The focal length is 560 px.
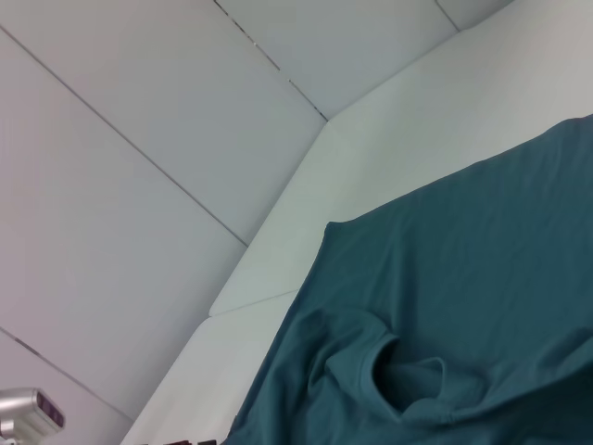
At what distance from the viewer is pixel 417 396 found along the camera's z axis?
450 mm

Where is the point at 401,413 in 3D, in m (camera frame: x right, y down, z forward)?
(0.078, 0.147, 0.443)

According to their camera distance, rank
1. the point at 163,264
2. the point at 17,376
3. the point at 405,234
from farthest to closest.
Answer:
the point at 163,264 > the point at 17,376 > the point at 405,234

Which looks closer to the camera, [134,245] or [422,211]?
[422,211]

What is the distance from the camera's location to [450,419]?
406 mm

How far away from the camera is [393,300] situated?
0.55 meters

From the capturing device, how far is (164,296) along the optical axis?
1.08m

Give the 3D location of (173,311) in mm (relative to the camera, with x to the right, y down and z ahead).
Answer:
(-247, 166, 1084)

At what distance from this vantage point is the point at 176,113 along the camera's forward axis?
1144 millimetres

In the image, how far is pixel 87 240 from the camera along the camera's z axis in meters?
1.01

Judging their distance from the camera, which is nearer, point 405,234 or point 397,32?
point 405,234

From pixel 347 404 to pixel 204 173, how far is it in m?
0.74

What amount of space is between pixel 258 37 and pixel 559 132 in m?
0.83

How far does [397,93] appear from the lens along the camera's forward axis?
44.60 inches

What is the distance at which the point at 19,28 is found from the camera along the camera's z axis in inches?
39.35

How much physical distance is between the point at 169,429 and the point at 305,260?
1.024 ft

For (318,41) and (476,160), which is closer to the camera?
(476,160)

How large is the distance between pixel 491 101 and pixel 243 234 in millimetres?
603

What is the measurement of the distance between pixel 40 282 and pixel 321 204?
499 millimetres

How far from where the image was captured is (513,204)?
547 mm

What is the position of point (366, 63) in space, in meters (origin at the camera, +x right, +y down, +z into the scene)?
(0.140, -0.353, 1.227)

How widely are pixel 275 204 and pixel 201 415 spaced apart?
576 mm

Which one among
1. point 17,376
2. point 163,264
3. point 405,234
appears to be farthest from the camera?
point 163,264
